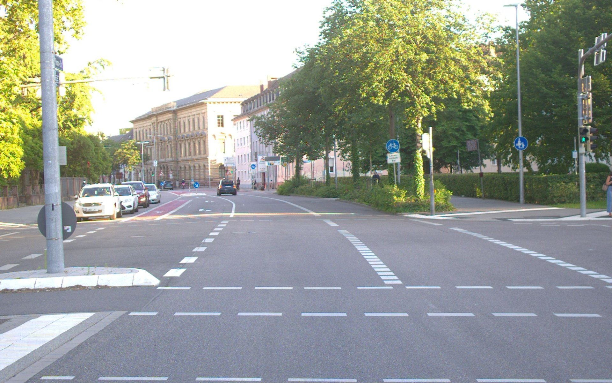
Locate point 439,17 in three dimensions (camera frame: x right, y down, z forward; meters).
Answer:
(5.07, -6.33, 40.88)

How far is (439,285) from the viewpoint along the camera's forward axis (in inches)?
615

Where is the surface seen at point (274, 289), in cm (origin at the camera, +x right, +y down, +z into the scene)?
(-41, 140, 1507)

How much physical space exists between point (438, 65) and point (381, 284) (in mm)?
28423

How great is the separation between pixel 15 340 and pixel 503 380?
15.3 ft

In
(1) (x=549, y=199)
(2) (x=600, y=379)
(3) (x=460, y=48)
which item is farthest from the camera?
(1) (x=549, y=199)

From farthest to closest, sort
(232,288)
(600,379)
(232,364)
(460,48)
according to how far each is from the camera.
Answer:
(460,48) → (232,288) → (232,364) → (600,379)

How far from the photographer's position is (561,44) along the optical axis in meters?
47.5

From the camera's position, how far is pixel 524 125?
47205mm

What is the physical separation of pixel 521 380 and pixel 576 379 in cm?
44

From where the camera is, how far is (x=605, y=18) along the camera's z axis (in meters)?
47.4

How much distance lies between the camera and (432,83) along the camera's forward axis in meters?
43.8

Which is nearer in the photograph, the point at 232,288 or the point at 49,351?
the point at 49,351

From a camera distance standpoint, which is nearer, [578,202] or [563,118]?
[578,202]

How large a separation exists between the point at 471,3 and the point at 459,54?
15.0ft

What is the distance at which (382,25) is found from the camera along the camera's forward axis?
4114 centimetres

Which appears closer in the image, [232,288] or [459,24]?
[232,288]

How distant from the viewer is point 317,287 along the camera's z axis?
15.5 meters

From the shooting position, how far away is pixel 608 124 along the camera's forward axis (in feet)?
144

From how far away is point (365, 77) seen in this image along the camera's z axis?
48.9 m

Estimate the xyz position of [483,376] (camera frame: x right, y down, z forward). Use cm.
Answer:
(139, 144, 843)

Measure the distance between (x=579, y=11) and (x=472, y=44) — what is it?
6.99 meters

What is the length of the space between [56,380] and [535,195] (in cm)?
4177
